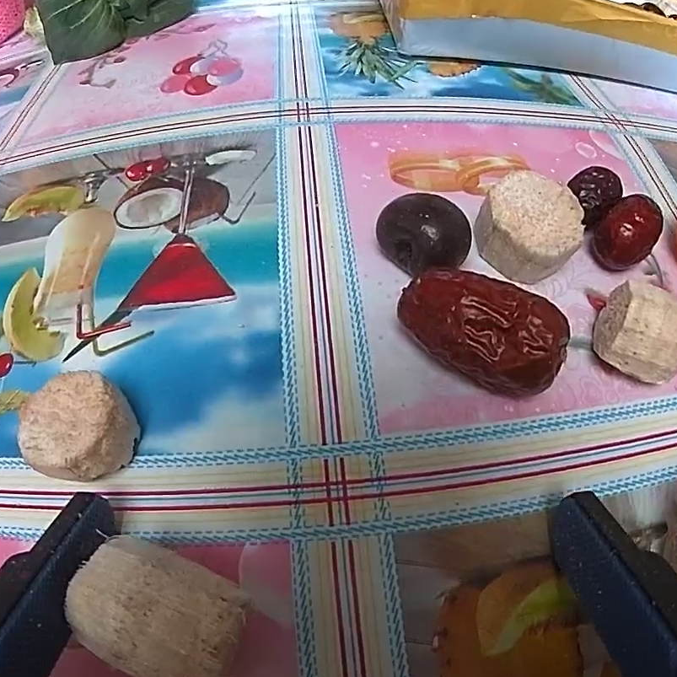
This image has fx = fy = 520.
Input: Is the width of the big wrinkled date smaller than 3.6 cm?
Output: yep
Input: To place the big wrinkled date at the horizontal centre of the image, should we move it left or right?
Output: left
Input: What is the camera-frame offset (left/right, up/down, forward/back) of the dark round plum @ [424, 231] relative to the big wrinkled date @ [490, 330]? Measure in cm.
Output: left: 1.2 cm, up: 2.8 cm, forward: 2.2 cm
